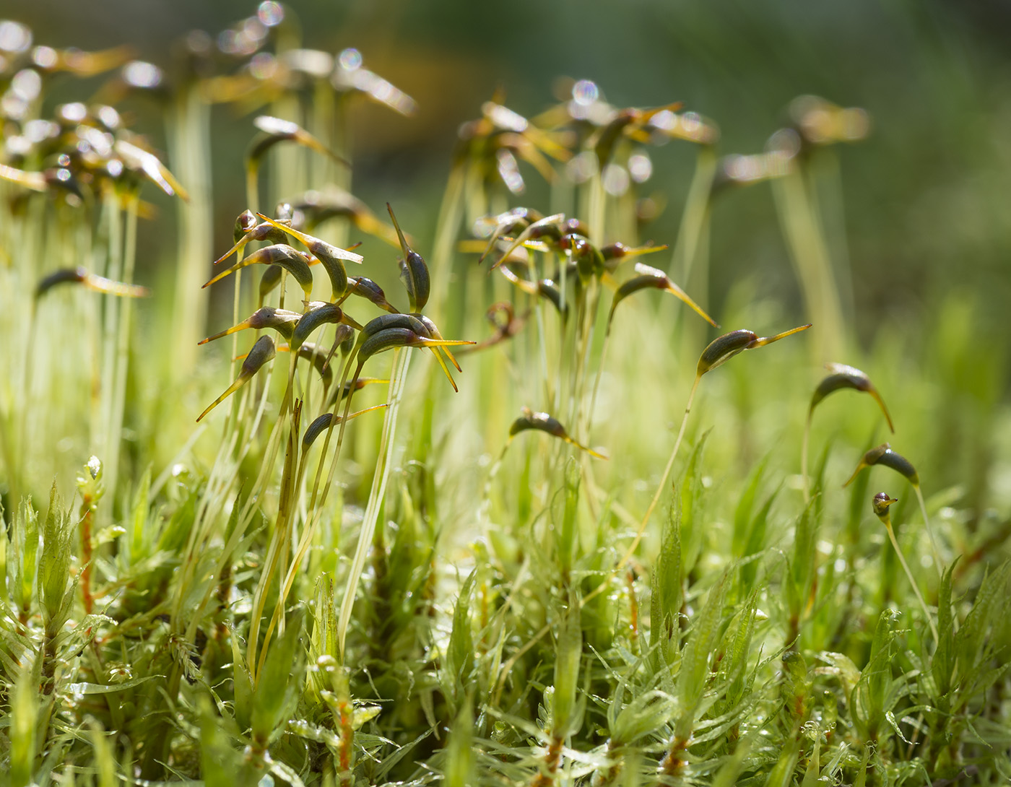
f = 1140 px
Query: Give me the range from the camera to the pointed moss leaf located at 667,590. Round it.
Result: 5 cm
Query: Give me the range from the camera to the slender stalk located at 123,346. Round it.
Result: 6 cm
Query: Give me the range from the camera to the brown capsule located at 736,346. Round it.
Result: 4 cm
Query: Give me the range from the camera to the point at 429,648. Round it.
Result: 5 cm
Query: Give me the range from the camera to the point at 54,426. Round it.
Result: 6 cm
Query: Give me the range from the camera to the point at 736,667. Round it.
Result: 4 cm
